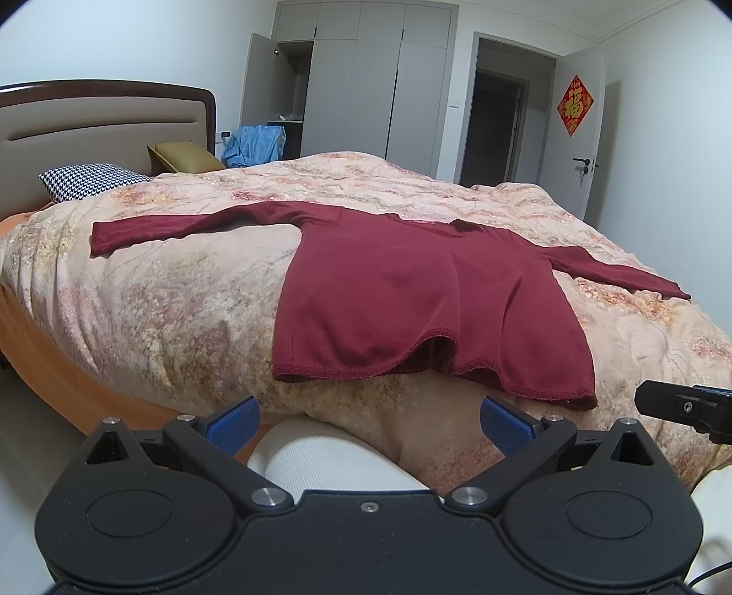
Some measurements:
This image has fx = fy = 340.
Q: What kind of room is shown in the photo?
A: A bedroom
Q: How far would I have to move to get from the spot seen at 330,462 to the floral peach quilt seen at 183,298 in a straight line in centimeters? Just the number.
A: 24.9
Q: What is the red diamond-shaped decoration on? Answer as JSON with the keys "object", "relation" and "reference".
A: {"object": "red diamond-shaped decoration", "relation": "on", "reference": "white door"}
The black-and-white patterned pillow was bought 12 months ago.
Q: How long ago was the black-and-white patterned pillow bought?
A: 12 months ago
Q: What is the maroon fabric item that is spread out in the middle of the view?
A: It is a long-sleeved top.
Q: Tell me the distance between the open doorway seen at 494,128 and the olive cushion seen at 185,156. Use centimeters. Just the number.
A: 398.8
